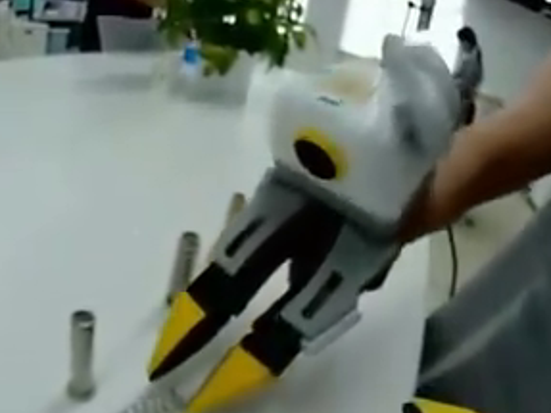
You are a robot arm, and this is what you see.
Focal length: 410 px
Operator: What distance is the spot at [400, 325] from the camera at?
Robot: 32.8 centimeters
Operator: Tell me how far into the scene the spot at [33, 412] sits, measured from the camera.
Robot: 16.3 centimeters
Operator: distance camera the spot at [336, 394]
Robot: 24.2 centimeters
